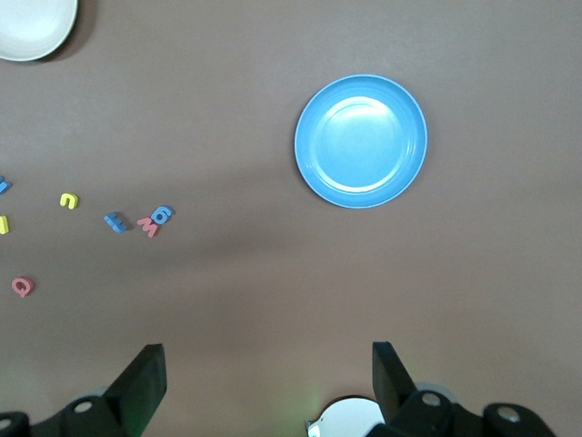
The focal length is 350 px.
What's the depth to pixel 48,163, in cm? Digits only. 57.2
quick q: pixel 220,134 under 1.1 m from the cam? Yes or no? Yes
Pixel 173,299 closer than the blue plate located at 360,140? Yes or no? No
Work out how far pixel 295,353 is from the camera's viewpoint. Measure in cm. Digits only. 66.4
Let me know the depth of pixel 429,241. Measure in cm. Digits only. 59.3
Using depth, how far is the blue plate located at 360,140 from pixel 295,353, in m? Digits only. 0.406
